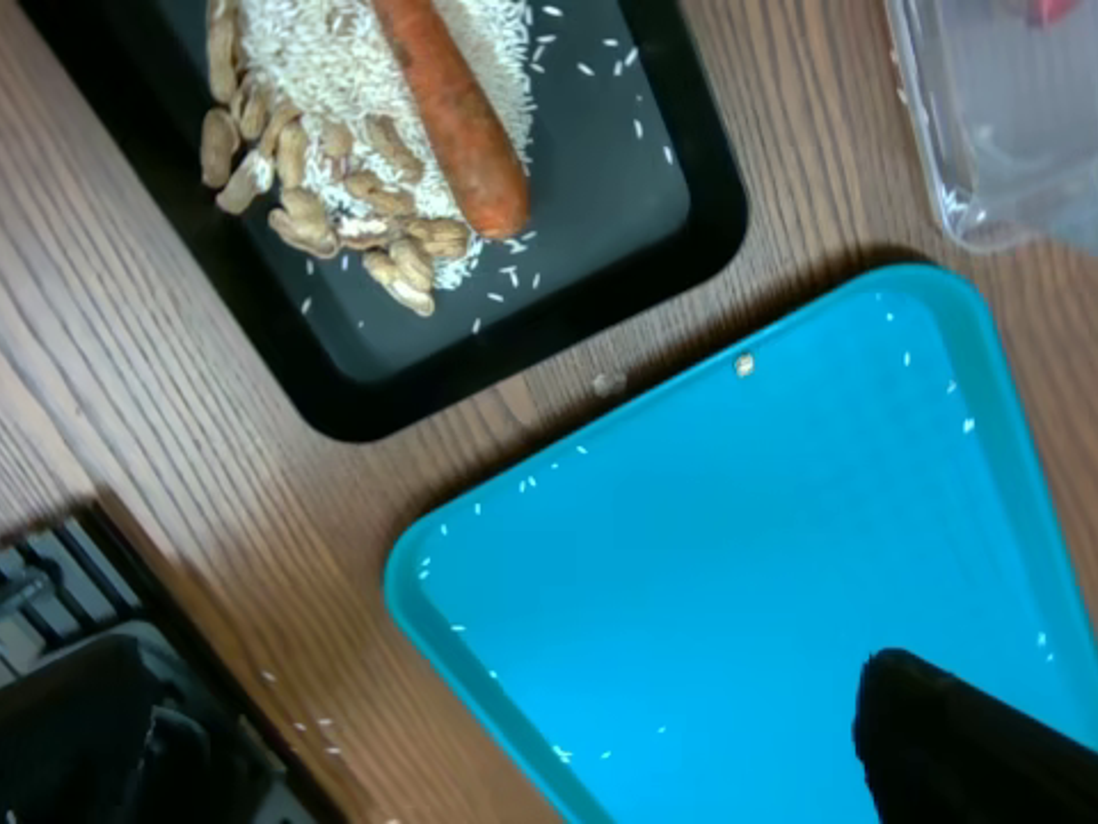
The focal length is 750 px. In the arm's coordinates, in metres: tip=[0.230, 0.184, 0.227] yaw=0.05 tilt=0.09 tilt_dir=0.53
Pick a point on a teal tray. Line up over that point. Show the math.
Teal tray: at (790, 518)
Spot straight below the gripper: (458, 273)
Error right in the image ≈ 0.162 m
Error up in the image ≈ -0.125 m
Image right, in the arm's axes = (cos(yaw), sin(yaw)) = (cos(0.05), sin(0.05)) = (0.999, 0.050)
Image up, in the arm's axes = (-sin(yaw), cos(yaw)) = (-0.050, 0.999)
Move = error right × image right + error up × image up = 0.162 × (0.999, 0.050) + (-0.125) × (-0.050, 0.999) = (0.168, -0.117) m
Target = tip + move = (0.230, 0.184) + (0.168, -0.117) = (0.398, 0.067) m
Length of the move = √(0.168² + (-0.117)²) = 0.205 m
Already lined up (within 0.02 m)? 0.205 ≥ 0.02, so no
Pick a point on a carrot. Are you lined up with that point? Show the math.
Carrot: at (474, 152)
Spot straight below the gripper: (458, 273)
Error right in the image ≈ 0.006 m
Error up in the image ≈ 0.049 m
Image right, in the arm's axes = (cos(yaw), sin(yaw)) = (cos(0.05), sin(0.05)) = (0.999, 0.050)
Image up, in the arm's axes = (-sin(yaw), cos(yaw)) = (-0.050, 0.999)
Move = error right × image right + error up × image up = 0.006 × (0.999, 0.050) + 0.049 × (-0.050, 0.999) = (0.004, 0.049) m
Target = tip + move = (0.230, 0.184) + (0.004, 0.049) = (0.234, 0.233) m
Length of the move = √(0.004² + 0.049²) = 0.049 m
Lined up (within 0.02 m)? 0.049 ≥ 0.02, so no
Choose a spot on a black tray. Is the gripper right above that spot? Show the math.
Black tray: at (637, 214)
Spot straight below the gripper: (458, 273)
Error right in the image ≈ 0.073 m
Error up in the image ≈ 0.022 m
Image right, in the arm's axes = (cos(yaw), sin(yaw)) = (cos(0.05), sin(0.05)) = (0.999, 0.050)
Image up, in the arm's axes = (-sin(yaw), cos(yaw)) = (-0.050, 0.999)
Move = error right × image right + error up × image up = 0.073 × (0.999, 0.050) + 0.022 × (-0.050, 0.999) = (0.072, 0.026) m
Target = tip + move = (0.230, 0.184) + (0.072, 0.026) = (0.302, 0.210) m
Length of the move = √(0.072² + 0.026²) = 0.077 m
Lined up (within 0.02 m)? 0.077 ≥ 0.02, so no
